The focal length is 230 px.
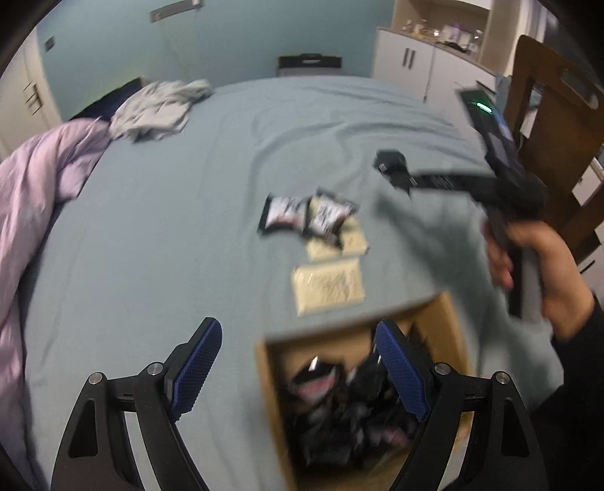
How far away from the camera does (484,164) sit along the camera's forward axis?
434 millimetres

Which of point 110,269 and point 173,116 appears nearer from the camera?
point 110,269

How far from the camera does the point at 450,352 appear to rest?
0.563 feet

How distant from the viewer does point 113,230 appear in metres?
0.308

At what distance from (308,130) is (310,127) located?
1.3 cm

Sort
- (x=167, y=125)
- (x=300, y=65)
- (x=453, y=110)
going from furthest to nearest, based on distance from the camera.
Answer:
(x=300, y=65) → (x=453, y=110) → (x=167, y=125)

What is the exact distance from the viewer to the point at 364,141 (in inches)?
16.74

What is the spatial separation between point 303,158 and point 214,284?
0.262 metres

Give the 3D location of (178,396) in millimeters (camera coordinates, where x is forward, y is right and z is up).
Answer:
(61, -41, -47)

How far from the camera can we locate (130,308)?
0.804 ft

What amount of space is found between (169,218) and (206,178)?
0.316 feet

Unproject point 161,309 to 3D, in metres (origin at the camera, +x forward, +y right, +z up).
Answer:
(0.248, -0.170, -0.065)

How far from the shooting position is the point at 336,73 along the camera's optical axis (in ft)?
3.998

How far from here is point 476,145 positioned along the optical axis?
82.3cm

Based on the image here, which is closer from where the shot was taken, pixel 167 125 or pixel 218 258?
pixel 218 258

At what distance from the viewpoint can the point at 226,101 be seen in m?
0.540

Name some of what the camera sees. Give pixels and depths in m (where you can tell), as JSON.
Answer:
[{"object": "cardboard box", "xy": [272, 382], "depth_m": 0.156}, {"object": "lilac duvet", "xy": [34, 196]}]

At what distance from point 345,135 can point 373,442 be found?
0.499 metres
